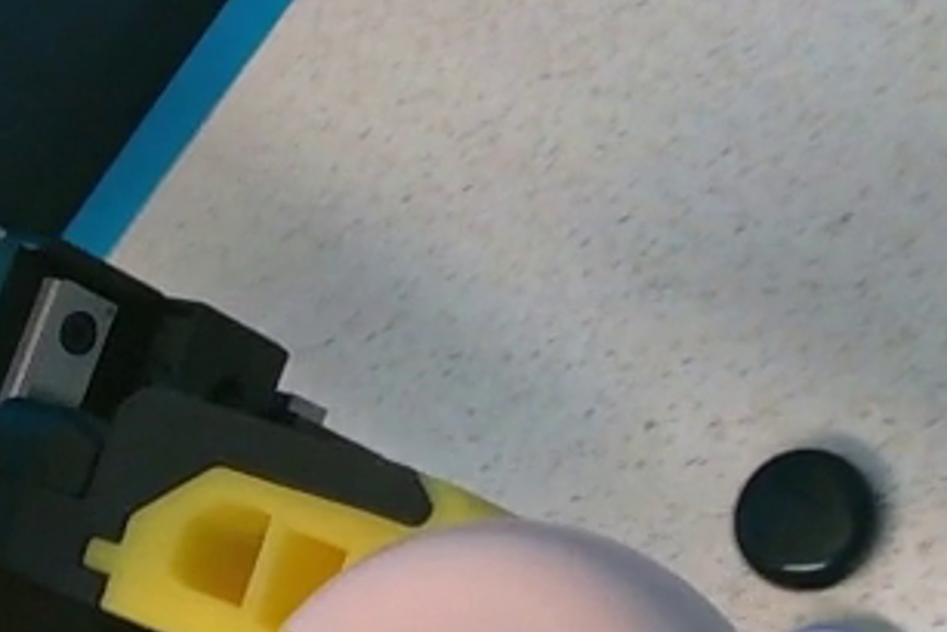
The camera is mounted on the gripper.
If a printed copy of the photo were rotated by 180 degrees twice, where would the black case @ column 803, row 516 be, right or left?
Options: right | left
right
In which direction, right or left, would the black case @ column 803, row 516 travel across the frame if it were brought toward the middle?
Options: left | right
left
